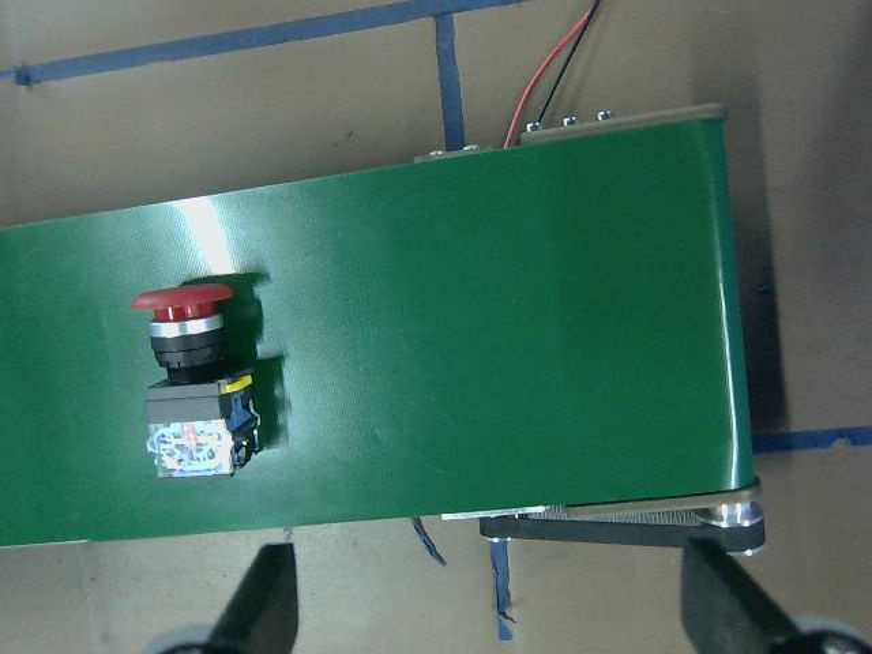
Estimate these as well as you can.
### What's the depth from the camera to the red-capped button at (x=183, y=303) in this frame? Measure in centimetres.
26.5 centimetres

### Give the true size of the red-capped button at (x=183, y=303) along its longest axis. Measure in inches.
1.4 inches

